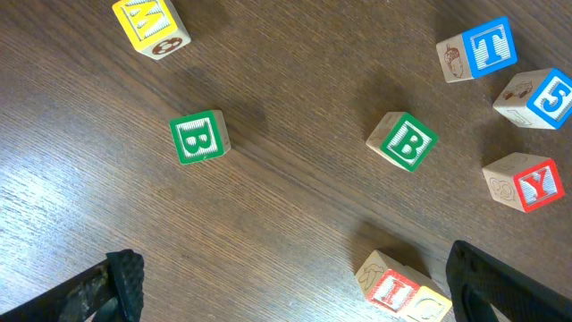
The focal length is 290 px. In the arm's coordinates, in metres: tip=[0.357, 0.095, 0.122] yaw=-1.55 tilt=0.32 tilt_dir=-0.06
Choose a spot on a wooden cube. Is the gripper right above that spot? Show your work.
Wooden cube: pixel (523, 178)
Going straight down, the gripper lands at: (280, 181)
Gap right in the picture ≈ 0.168 m
Gap up in the picture ≈ 0.010 m
Picture right, in the arm's axes = (cos(yaw), sin(yaw)) = (cos(-1.55), sin(-1.55)) = (0.021, -1.000)
Picture up, in the arm's axes = (-sin(yaw), cos(yaw)) = (1.000, 0.021)
Move = gap right * picture right + gap up * picture up = 0.168 * (0.021, -1.000) + 0.010 * (1.000, 0.021) = (0.014, -0.168) m
Goal = tip + move = (0.357, 0.095) + (0.014, -0.168) = (0.371, -0.073) m
Distance to move = sqrt(0.014^2 + (-0.168)^2) = 0.169 m
Lined up (within 0.02 m)? 0.169 >= 0.02, so no
